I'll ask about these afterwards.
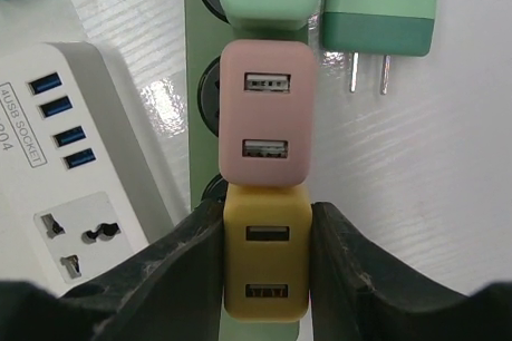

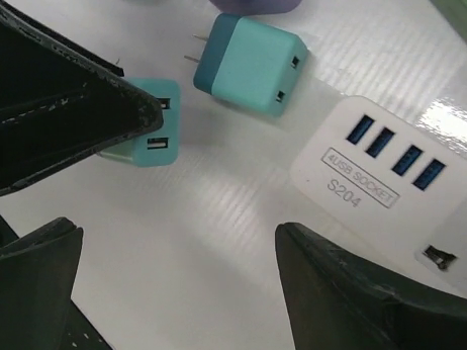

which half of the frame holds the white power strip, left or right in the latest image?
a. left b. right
b
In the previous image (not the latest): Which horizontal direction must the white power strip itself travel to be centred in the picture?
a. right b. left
a
